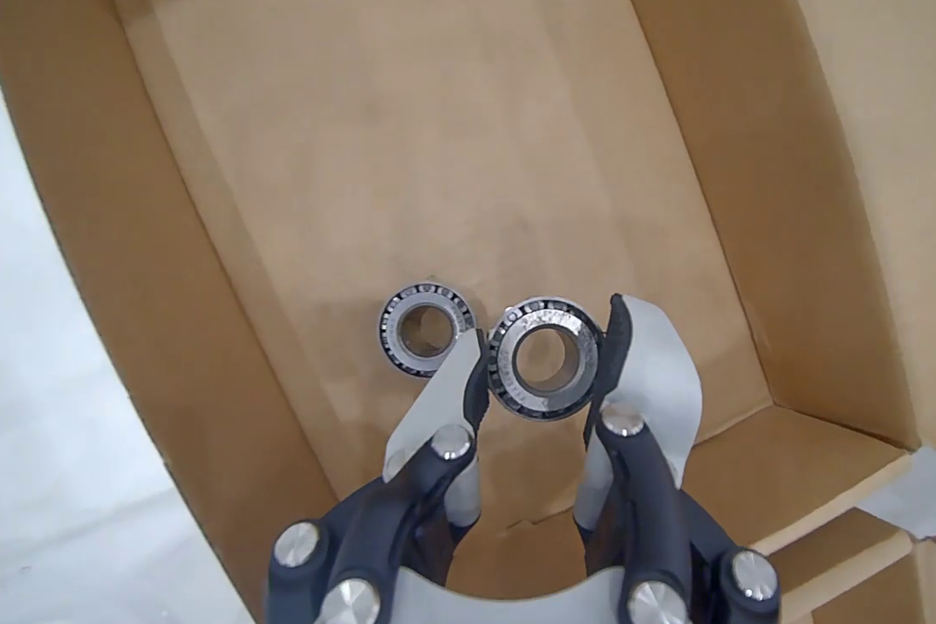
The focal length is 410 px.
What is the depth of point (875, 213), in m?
0.12
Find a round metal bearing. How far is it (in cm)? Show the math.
Position in the image: (560, 393)
Opposite edges: (532, 419), (551, 296)
Size in pixels = sqrt((551 - 532)^2 + (419 - 296)^2) = 124 px
True size ≈ 3.7 cm
Distance = focal length * true size / size in pixels = 410 * 3.7 / 124 = 12.2 cm
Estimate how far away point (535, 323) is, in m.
0.12
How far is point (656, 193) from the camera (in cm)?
17.4
